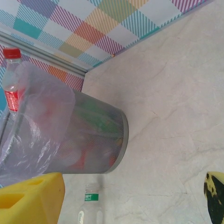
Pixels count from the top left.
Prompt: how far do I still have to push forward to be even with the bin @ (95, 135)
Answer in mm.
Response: 311 millimetres

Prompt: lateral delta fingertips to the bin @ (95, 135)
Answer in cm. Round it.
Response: Left 9 centimetres

